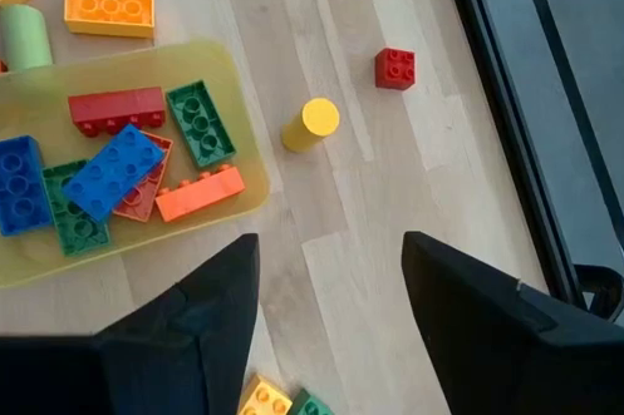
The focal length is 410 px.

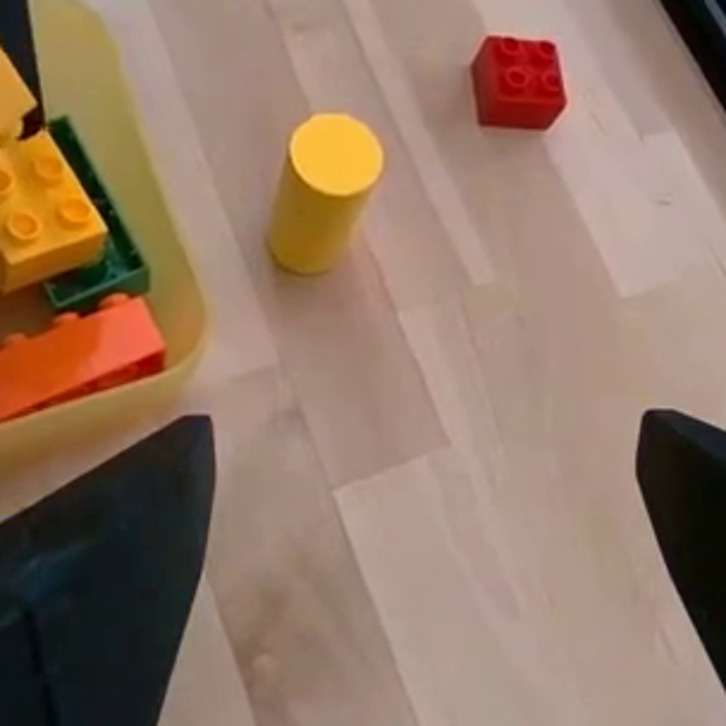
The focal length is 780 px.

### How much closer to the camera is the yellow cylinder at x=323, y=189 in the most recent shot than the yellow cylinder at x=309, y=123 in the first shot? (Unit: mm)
69 millimetres

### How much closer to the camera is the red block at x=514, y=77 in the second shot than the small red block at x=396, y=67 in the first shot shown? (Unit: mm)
59 millimetres

